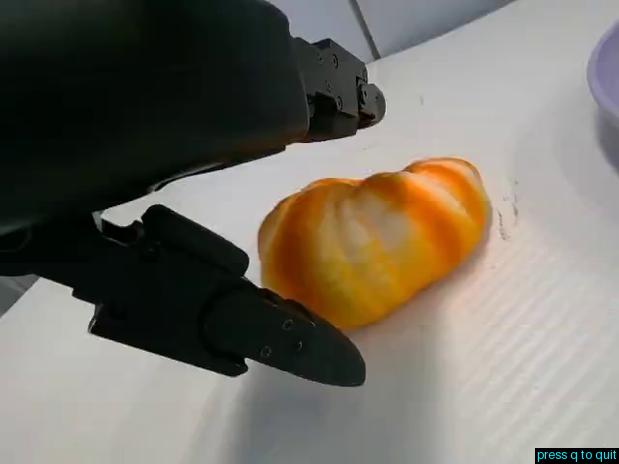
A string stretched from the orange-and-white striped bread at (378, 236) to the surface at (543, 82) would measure 17.3 cm.
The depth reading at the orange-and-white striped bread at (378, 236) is 13.8 cm.
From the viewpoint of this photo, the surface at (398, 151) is 25.0 cm away.
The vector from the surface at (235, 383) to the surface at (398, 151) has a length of 17.2 cm.
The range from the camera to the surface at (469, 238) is 14.6 cm.
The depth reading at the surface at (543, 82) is 22.8 cm.
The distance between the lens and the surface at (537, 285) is 13.1 cm.
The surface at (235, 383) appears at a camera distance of 16.8 cm.
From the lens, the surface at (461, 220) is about 14.5 cm away.
